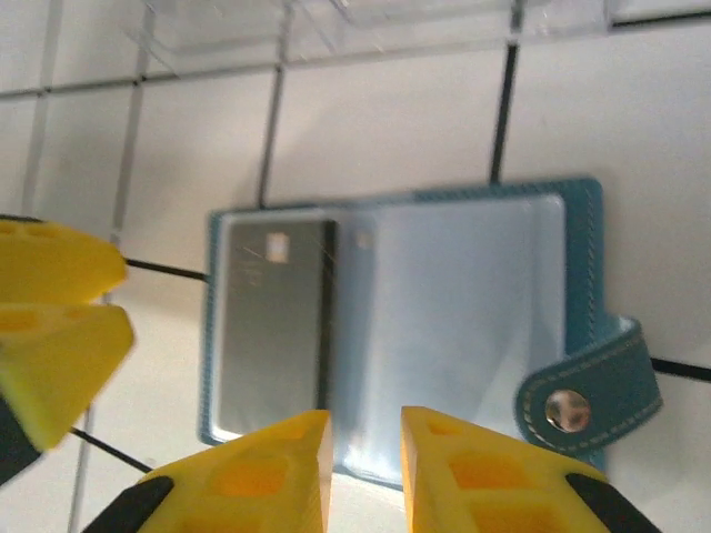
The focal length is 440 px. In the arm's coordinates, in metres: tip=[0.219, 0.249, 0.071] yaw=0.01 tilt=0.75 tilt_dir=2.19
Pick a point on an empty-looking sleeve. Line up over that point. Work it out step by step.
Empty-looking sleeve: pixel (456, 317)
Spot straight below the gripper: (445, 395)
Error right in the picture ≈ 0.005 m
Error up in the picture ≈ 0.025 m
Picture right, in the arm's axes = (cos(yaw), sin(yaw)) = (cos(0.01), sin(0.01)) = (1.000, 0.010)
Picture up, in the arm's axes = (-sin(yaw), cos(yaw)) = (-0.010, 1.000)
Move = error right × picture right + error up × picture up = 0.005 × (1.000, 0.010) + 0.025 × (-0.010, 1.000) = (0.005, 0.025) m
New position = tip + move = (0.219, 0.249) + (0.005, 0.025) = (0.224, 0.274) m
Length of the move = √(0.005² + 0.025²) = 0.025 m
Lined up before moving (within 0.02 m)? 0.025 ≥ 0.02, so no
